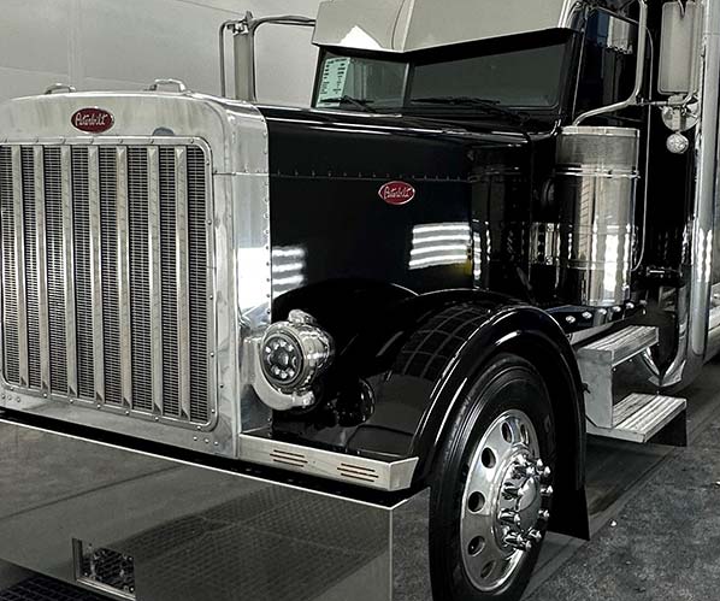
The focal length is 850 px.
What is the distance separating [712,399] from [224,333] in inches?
152

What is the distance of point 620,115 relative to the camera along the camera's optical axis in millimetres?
3319

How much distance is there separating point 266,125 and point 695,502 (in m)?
2.44

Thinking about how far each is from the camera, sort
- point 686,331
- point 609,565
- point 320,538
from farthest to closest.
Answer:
point 686,331, point 609,565, point 320,538

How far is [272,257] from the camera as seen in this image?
220cm

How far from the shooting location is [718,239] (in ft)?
13.3

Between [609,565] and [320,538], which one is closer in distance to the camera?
[320,538]

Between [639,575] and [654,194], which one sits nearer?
[639,575]

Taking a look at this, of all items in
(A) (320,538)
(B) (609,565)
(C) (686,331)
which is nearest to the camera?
(A) (320,538)

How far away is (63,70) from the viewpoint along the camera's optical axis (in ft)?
16.4

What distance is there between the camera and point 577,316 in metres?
3.17

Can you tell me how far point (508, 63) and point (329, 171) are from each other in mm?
1259

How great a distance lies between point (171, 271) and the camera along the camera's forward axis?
7.17ft

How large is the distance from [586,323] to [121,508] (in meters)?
1.79

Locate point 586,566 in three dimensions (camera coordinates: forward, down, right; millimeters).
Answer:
(2914, 921, 791)

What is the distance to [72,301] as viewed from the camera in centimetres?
242

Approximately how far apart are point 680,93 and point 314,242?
1.47m

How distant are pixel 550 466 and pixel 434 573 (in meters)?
0.68

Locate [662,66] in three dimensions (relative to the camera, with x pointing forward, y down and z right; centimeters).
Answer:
(285, -83, 107)

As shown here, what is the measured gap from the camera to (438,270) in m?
2.79

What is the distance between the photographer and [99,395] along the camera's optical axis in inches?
94.4

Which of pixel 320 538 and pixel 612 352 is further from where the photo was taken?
pixel 612 352

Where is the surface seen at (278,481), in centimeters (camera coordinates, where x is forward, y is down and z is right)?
(207, 42, -18)
